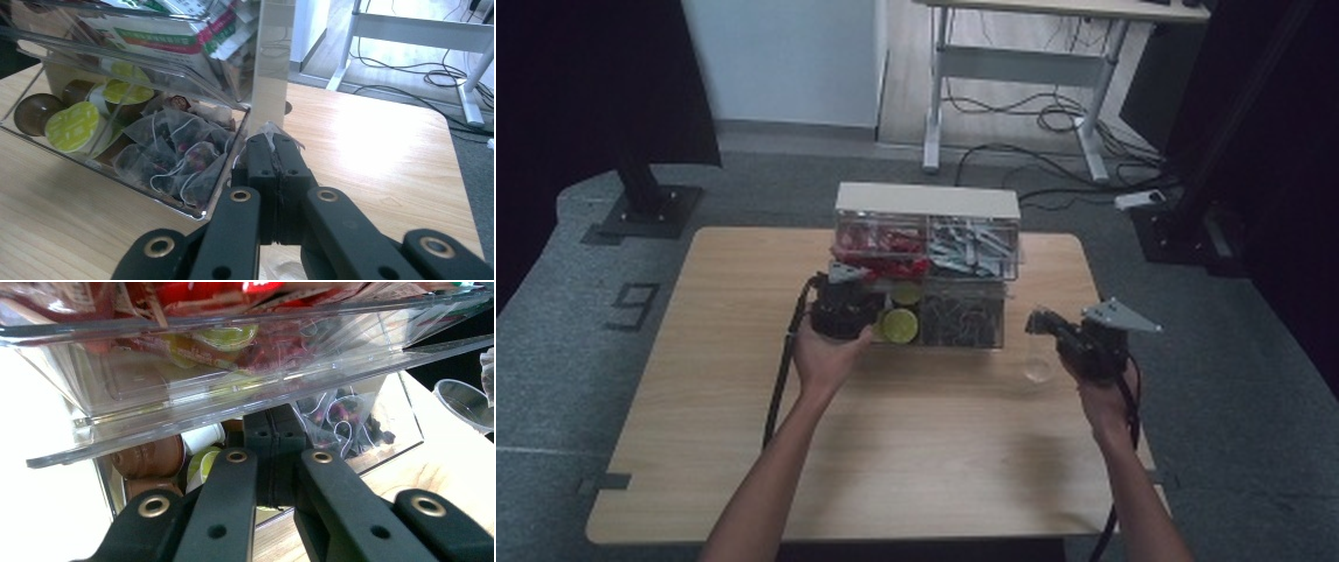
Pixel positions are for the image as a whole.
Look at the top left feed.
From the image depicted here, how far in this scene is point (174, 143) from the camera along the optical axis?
25.9 centimetres

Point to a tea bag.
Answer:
(268, 132)

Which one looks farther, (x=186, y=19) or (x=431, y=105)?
(x=431, y=105)

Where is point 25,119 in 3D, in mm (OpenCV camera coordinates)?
(-240, -22, 273)

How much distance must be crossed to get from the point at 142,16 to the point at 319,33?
7.507 ft

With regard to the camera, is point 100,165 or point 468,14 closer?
point 100,165

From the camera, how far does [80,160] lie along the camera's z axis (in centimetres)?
22.6

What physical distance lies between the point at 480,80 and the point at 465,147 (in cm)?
75.2

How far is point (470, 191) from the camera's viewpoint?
1.025 m

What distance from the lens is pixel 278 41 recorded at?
0.183 m

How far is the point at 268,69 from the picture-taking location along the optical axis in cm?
19.0

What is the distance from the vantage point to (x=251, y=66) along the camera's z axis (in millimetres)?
186

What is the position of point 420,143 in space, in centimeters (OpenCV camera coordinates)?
(23.7, 0.6, 34.4)

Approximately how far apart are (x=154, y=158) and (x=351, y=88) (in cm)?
162.5

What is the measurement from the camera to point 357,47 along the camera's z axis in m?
2.033

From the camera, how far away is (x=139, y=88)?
0.281 m

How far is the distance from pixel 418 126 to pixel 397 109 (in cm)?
4.3

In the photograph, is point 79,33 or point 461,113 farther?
point 461,113
